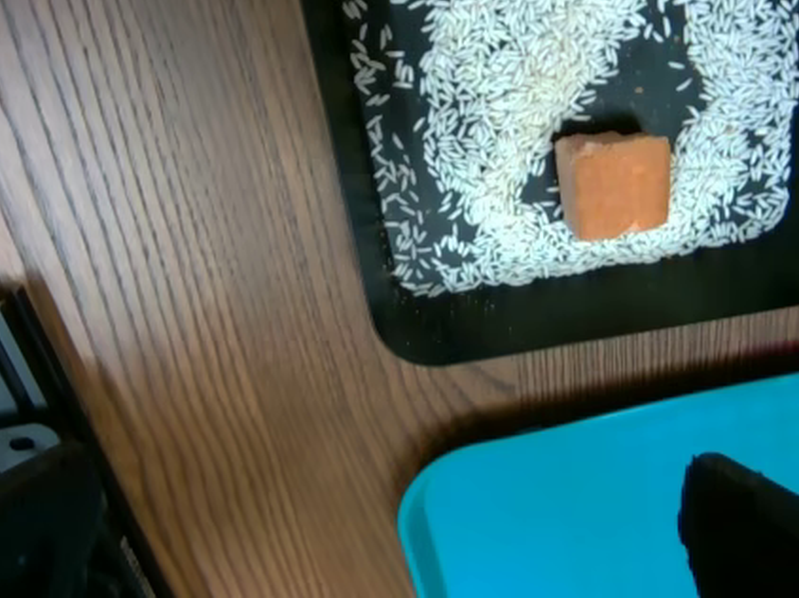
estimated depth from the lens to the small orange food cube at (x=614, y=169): 8.7 inches.
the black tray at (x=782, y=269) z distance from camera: 10.3 inches.
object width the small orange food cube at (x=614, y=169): 1.5 inches.
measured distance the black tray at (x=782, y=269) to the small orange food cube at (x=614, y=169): 4.0 inches.
